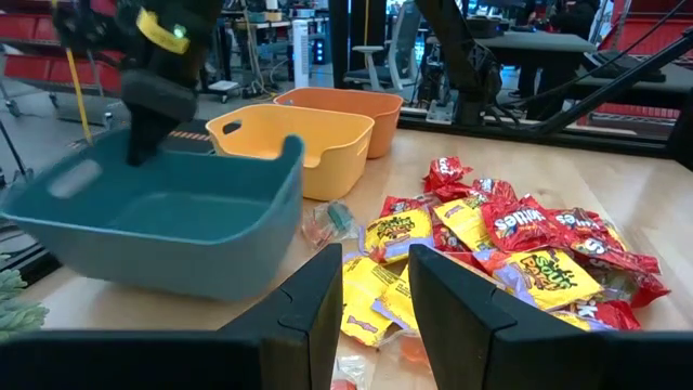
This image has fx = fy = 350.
1. how wide would u say the candy located at [403, 229] is
[m] Digits only.
0.072
2. Estimate the distance between the camera and the candy located at [403, 229]. [m] Digits only.
0.344
3. Between the yellow bin located at [249, 131] and the red sweet located at [523, 226], which is further from where the shot was taken?
yellow bin
4. How far away from the viewer does the teal bin located at [177, 225] sit in m? Digits only.
0.359
